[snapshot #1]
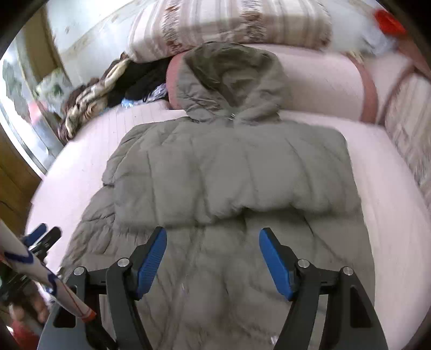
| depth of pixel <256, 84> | 36.8 cm |
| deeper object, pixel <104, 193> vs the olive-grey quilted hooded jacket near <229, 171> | pixel <104, 193> |
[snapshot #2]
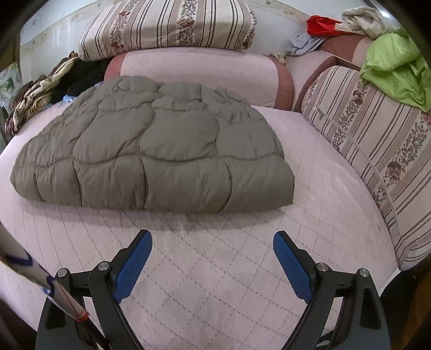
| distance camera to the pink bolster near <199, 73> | 49.6 cm |
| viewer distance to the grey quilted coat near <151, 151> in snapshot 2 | 17.5 cm |
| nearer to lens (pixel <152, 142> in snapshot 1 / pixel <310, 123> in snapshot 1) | pixel <152, 142> in snapshot 1 |
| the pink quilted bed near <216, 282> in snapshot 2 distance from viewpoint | 17.1 cm |
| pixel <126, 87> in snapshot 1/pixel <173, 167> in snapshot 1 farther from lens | pixel <126, 87> in snapshot 1 |
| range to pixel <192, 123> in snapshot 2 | 21.2 cm |
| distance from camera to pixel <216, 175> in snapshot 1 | 22.7 cm |
